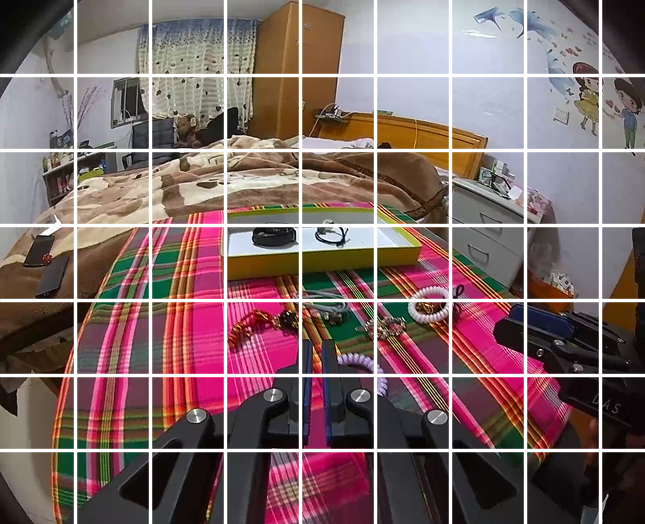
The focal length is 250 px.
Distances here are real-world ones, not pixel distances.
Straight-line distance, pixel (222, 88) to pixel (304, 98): 3.3 ft.
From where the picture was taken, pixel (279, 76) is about 5.0 ft away.
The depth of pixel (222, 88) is 6.1 ft.
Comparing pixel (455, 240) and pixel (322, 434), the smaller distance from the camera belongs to pixel (322, 434).
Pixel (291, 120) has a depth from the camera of 5.9 ft.
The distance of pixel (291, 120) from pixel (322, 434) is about 7.3 ft.
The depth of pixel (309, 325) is 0.8 ft.
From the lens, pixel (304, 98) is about 5.6 ft away.
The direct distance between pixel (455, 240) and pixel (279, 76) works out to 6.2 ft.
